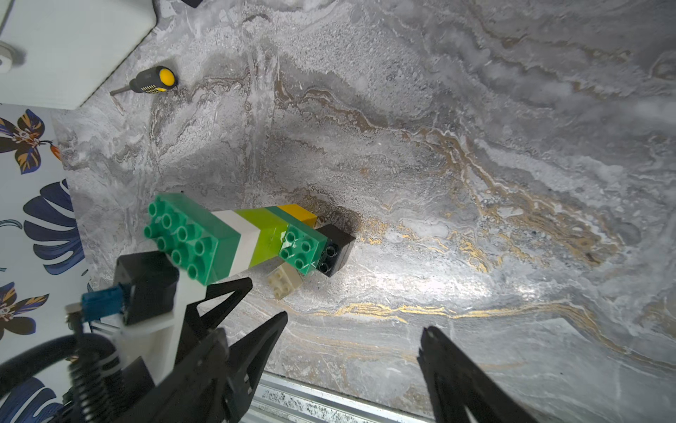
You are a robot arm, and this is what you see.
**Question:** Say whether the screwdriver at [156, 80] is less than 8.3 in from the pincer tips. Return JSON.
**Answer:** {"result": false}

